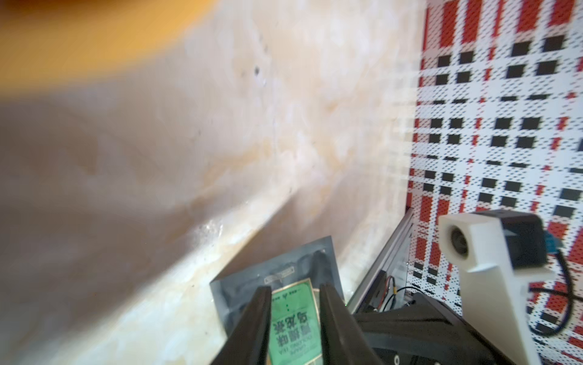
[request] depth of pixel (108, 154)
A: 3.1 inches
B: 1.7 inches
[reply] A
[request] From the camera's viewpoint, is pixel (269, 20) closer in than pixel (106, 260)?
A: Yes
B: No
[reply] B
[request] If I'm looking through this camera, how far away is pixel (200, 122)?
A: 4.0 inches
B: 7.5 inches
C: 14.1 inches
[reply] A
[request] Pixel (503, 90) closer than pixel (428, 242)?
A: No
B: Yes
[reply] B
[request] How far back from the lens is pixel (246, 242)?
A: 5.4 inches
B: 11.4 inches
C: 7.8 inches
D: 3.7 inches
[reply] A
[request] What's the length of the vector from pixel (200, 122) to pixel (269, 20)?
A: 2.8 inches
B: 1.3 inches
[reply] A
